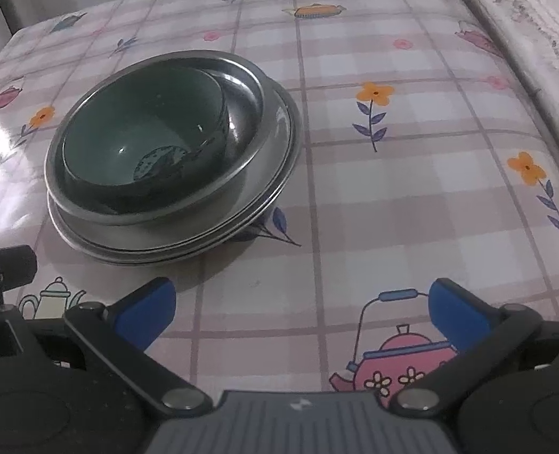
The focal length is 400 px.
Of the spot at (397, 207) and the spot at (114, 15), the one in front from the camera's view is the spot at (397, 207).
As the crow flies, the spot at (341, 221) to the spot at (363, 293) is 54 mm.
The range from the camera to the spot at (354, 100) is 331 mm.
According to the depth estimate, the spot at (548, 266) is 216 mm from the camera.
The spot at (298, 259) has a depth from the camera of 247 mm.
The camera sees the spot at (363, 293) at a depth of 228 mm.
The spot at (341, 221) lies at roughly 260 mm from the camera.
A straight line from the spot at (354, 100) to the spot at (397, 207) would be 121 mm long.
